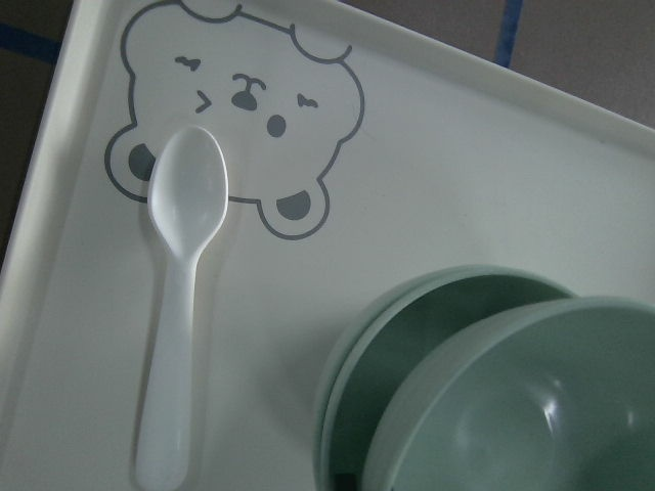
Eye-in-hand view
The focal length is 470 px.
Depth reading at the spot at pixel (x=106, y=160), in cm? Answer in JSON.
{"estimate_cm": 20.9}
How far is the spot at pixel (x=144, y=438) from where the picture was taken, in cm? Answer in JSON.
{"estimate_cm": 21.2}
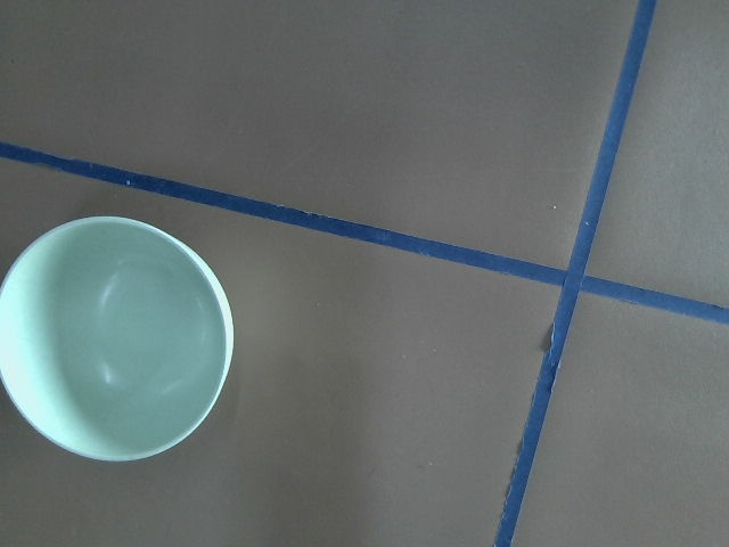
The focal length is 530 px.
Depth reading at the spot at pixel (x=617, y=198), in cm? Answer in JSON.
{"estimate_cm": 32.3}
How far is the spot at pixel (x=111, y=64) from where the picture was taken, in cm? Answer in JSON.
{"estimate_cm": 33.6}
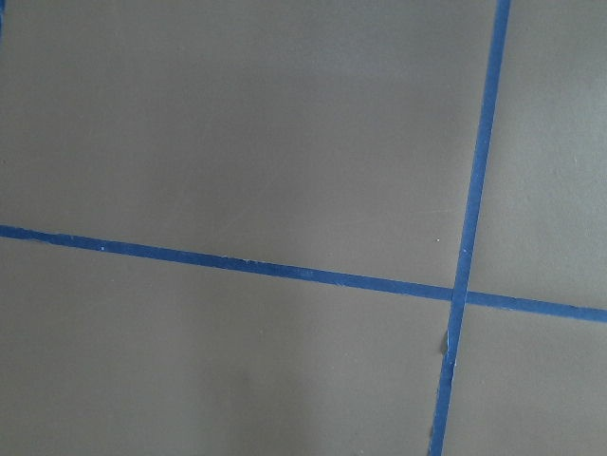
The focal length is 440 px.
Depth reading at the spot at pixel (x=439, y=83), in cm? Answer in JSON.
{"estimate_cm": 34.3}
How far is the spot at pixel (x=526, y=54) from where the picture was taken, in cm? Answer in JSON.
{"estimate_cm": 33.9}
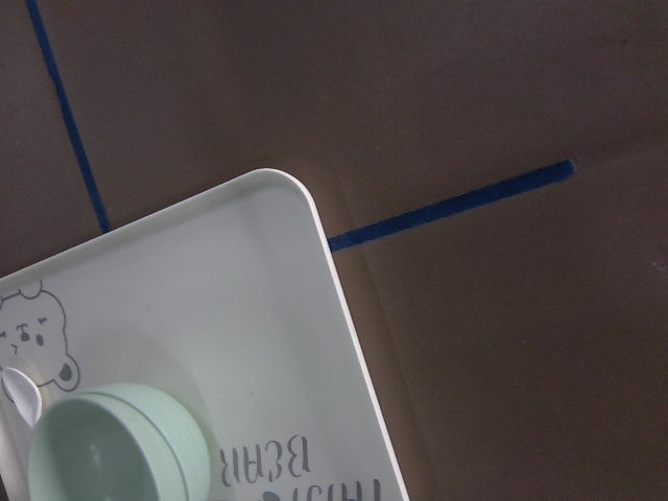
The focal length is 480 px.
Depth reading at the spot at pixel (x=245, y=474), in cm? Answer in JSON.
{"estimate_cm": 36.0}
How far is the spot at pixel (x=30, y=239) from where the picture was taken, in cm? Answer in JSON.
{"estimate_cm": 41.1}
